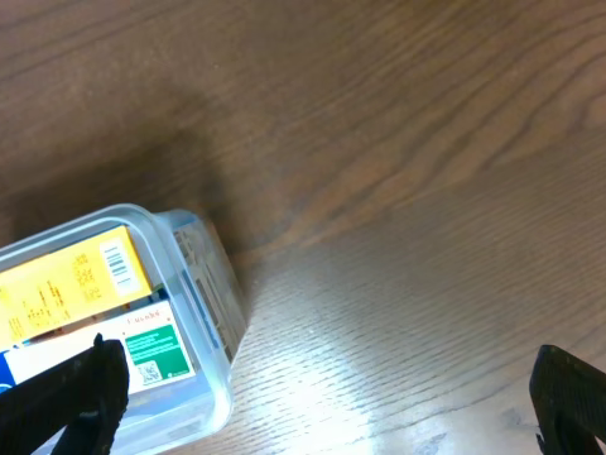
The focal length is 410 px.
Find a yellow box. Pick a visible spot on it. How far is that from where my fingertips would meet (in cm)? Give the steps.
Where the fingertips would meet: at (327, 376), depth ≈ 9.5 cm
Yellow box: at (86, 278), depth ≈ 21.9 cm
Ahead = object depth − fingertip depth = 21.9 − 9.5 = 12.4 cm
Right of the fingertips ≈ -13.0 cm
Down from the fingertips ≈ -0.6 cm
Total distance = √(ahead² + right² + down²) = √(12.4² + (-13.0)² + (-0.6)²) = 18.0 cm
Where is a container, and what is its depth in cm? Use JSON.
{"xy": [178, 411], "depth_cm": 25.8}
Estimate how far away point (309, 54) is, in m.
0.285
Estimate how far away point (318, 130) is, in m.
0.292
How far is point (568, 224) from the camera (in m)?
0.299
